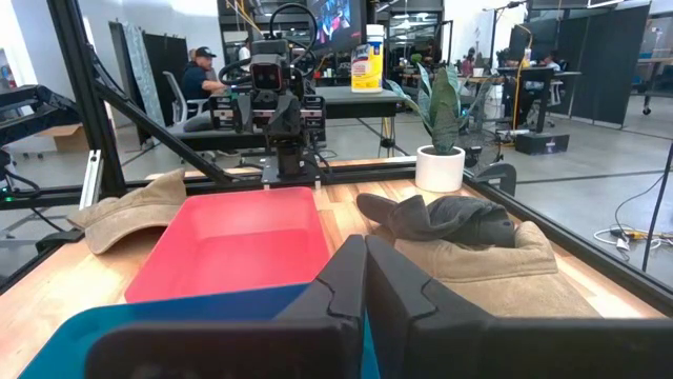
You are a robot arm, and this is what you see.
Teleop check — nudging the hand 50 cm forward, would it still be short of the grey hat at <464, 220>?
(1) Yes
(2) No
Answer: (2)
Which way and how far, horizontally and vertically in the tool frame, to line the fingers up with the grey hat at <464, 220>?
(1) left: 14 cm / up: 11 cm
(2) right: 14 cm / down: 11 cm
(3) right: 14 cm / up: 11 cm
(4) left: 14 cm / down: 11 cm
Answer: (2)
